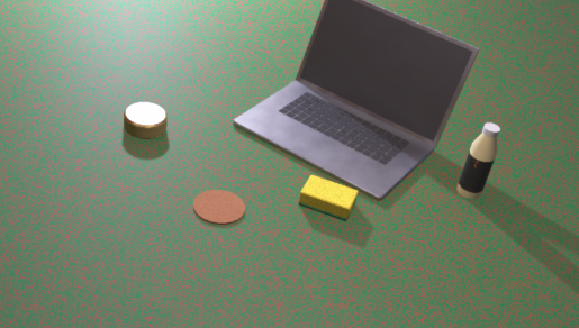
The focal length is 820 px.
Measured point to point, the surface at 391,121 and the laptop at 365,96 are 0.3ft apart.
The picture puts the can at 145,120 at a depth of 5.3ft.
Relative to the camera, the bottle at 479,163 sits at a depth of 5.2ft.
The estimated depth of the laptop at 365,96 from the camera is 5.9ft.
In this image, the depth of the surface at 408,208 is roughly 5.1ft.
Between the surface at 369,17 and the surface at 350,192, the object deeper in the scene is the surface at 369,17.
